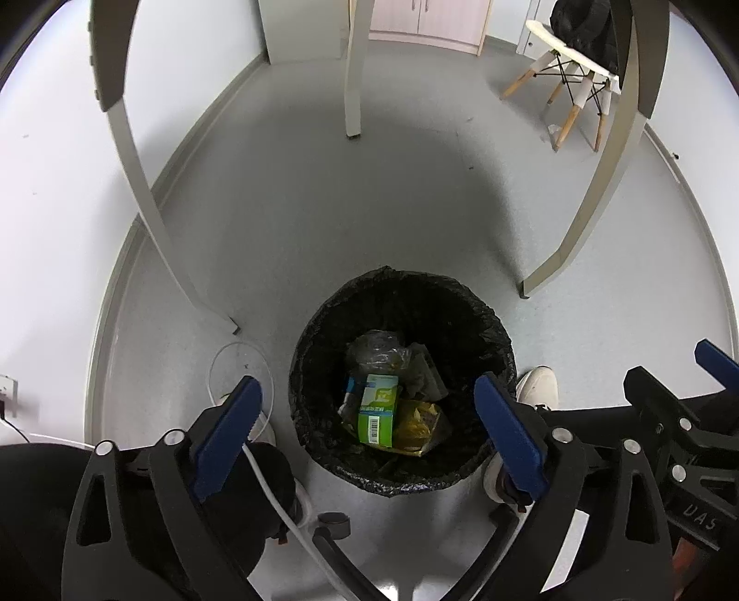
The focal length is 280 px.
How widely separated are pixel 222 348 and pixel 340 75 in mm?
1189

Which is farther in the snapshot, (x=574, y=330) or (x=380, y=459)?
(x=574, y=330)

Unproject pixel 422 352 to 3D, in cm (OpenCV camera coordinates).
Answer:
(9.9, 8.7, 49.4)

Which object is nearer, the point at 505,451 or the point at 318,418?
the point at 505,451

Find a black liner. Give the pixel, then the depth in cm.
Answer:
(415,285), 34.2 cm

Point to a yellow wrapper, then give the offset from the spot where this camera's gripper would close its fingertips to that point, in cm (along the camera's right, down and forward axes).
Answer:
(423,427), offset (7.8, 13.3, 22.6)

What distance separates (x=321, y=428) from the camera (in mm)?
302

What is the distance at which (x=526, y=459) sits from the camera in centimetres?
6.6

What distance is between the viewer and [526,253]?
2.109ft

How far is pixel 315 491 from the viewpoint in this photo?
0.46 meters

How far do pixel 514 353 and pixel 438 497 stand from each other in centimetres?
34.5

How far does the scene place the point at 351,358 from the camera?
17.60 inches

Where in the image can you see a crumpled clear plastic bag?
(377, 351)

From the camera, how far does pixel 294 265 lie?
0.63m

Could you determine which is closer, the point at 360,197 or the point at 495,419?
the point at 495,419

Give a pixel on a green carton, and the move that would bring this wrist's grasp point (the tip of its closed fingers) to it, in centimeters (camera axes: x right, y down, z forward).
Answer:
(379, 411), offset (1.8, 11.1, 23.8)

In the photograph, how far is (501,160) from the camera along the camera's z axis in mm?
762

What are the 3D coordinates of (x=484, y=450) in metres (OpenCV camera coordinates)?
(0.131, 0.162, 0.265)

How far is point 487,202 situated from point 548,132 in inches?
25.55

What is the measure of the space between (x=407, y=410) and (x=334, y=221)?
46.8 cm

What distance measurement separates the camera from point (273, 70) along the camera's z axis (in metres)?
1.01

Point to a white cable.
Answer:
[266,488]
